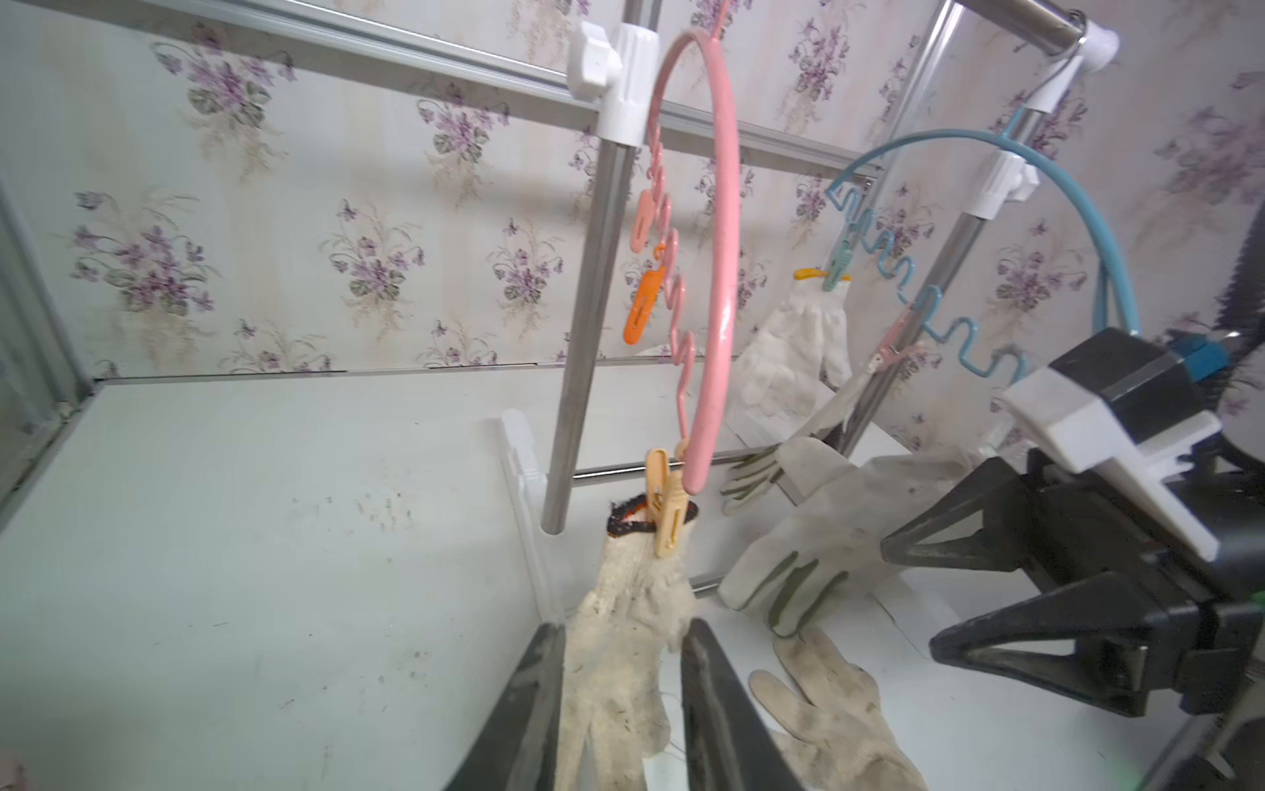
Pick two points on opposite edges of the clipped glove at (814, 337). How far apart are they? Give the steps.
Real size ≈ 18.8 cm
Opposite edges: (760, 410), (845, 296)
Size in pixels = √((845 − 760)² + (410 − 296)²) = 142 px
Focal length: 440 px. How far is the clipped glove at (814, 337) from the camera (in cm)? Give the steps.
Distance from the camera = focal length × real size ÷ size in pixels = 440 × 18.8 ÷ 142 = 58.3 cm
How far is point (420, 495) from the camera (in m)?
0.48
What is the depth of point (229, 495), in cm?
42.9
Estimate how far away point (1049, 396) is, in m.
0.19
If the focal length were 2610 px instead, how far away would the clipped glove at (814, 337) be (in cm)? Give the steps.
Distance from the camera = focal length × real size ÷ size in pixels = 2610 × 18.8 ÷ 142 = 345.5 cm
